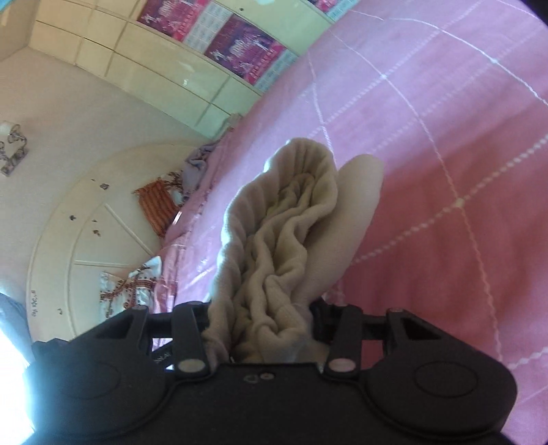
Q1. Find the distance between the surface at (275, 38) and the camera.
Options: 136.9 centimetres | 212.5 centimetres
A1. 136.9 centimetres

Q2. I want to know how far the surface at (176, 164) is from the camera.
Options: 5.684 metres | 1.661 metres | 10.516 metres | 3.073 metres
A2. 1.661 metres

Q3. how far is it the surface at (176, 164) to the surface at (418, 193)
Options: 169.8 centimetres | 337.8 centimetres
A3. 169.8 centimetres

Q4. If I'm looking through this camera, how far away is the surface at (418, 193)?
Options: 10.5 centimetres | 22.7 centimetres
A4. 22.7 centimetres

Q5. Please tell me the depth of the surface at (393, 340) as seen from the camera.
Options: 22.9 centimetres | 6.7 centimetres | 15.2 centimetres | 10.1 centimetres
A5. 6.7 centimetres

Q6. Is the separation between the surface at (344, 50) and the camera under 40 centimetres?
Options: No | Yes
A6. No

